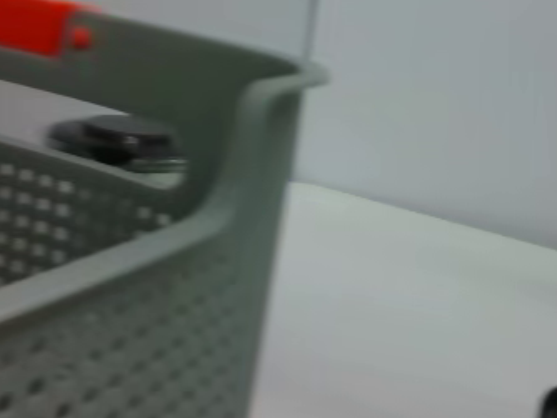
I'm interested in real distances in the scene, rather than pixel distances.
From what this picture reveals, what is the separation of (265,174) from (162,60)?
0.103 metres

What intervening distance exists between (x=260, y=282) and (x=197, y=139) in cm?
7.5

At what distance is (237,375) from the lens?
34.1 cm

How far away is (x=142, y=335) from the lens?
0.273 metres

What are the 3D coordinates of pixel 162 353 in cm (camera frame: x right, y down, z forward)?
(-3.2, 4.0, 28.6)

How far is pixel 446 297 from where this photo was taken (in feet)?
2.248

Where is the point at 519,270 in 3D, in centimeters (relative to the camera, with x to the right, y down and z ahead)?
(18.2, 4.7, 76.2)

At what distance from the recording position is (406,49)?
85.9 centimetres

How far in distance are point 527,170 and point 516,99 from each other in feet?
0.202

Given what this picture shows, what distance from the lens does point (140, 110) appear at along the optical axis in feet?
1.312

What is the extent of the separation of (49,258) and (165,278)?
0.560ft

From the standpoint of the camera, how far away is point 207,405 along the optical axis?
1.058 ft

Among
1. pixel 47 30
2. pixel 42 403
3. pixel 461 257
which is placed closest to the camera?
pixel 42 403

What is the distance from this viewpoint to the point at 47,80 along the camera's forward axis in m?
0.418

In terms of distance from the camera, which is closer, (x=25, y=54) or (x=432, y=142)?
(x=25, y=54)

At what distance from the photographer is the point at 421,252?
76.8cm

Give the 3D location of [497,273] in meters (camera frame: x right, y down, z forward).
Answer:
(0.162, 0.048, 0.746)

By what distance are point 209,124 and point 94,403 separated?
0.149 metres

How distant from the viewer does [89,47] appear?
407 mm

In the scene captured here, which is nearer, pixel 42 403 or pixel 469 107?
pixel 42 403

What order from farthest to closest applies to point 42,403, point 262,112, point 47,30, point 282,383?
point 282,383 > point 47,30 > point 262,112 > point 42,403

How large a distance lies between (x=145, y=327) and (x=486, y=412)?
0.307m

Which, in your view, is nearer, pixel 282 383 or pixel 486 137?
pixel 282 383
